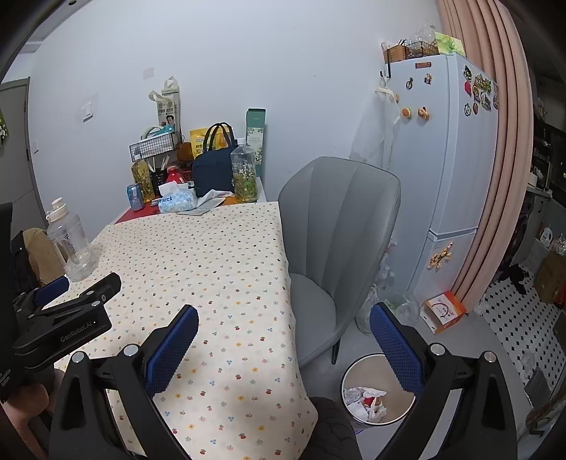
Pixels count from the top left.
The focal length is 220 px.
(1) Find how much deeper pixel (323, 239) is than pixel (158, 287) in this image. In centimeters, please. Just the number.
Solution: 37.2
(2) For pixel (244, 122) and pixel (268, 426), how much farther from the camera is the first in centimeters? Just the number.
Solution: 80.3
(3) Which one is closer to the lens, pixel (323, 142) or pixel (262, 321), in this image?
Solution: pixel (262, 321)
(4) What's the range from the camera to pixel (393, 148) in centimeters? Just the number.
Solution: 101.5
